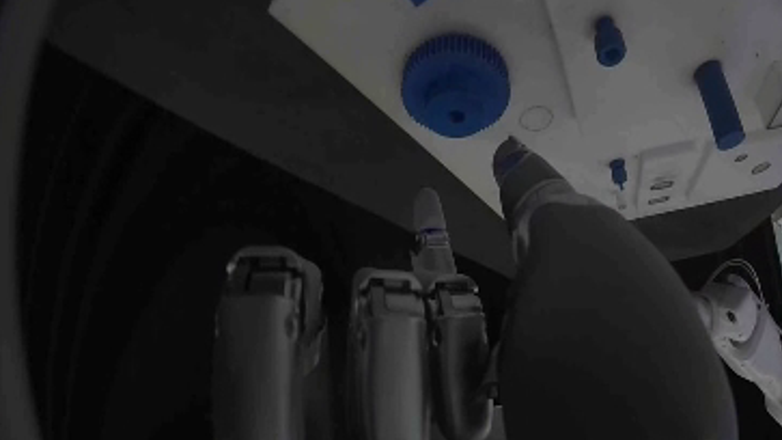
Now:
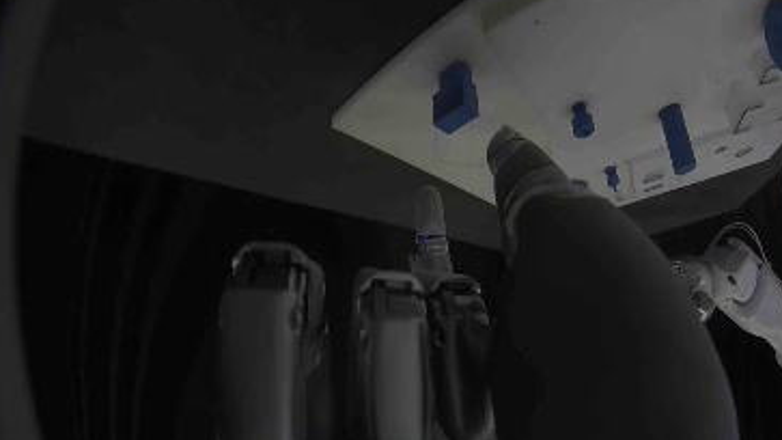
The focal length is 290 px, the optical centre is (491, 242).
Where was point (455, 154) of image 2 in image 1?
hidden
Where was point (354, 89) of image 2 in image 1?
out of view
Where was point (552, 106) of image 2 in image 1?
[568, 15]
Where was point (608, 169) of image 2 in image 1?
[615, 162]
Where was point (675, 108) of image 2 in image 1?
[715, 67]
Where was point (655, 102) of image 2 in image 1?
[694, 51]
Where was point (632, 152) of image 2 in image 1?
[645, 143]
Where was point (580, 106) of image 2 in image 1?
[605, 21]
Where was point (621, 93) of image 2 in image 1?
[658, 19]
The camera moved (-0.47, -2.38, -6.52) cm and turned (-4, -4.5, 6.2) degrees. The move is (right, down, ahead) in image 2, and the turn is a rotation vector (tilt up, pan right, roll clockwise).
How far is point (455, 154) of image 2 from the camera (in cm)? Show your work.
Same point in image 1: hidden, so can't triangulate
Depth by eye ≈ 22.8 cm
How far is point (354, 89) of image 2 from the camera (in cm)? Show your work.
Same point in image 1: out of view, so can't triangulate
Depth by eye ≈ 15.0 cm
